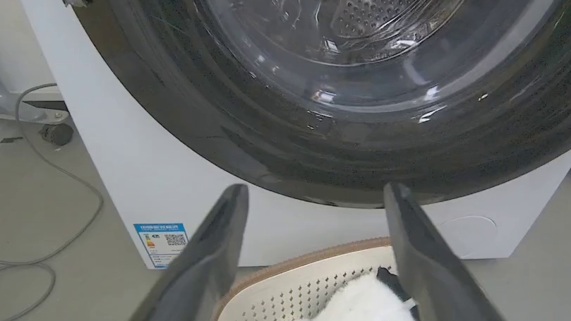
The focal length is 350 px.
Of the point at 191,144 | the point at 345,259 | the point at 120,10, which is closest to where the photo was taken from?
the point at 120,10

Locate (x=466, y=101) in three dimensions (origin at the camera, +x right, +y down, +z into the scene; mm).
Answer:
(187, -62, 340)

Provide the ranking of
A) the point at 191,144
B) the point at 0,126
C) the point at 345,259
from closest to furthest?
the point at 191,144
the point at 345,259
the point at 0,126

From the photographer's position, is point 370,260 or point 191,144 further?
point 370,260

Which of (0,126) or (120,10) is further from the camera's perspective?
(0,126)

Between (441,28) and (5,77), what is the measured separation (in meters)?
1.074

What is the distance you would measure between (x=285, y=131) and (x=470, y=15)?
225mm

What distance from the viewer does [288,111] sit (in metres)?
0.358

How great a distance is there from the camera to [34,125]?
989mm

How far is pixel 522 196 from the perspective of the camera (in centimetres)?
44.9

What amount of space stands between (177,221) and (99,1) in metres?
0.294

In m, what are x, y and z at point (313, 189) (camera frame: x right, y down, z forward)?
(0.031, 0.034, 0.392)

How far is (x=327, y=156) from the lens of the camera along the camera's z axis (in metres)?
0.371

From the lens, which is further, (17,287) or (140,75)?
(17,287)

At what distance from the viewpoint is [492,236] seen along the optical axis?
0.509 metres

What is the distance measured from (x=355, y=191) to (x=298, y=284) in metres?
0.148

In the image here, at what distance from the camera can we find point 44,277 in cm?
61.1

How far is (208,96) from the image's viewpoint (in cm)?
33.8

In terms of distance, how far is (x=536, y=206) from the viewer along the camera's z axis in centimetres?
46.3

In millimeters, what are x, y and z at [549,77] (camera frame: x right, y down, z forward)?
(253, -81, 304)

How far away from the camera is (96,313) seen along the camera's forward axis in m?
0.554

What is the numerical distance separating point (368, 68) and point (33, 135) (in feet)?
3.109

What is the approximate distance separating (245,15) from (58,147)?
78.5 cm
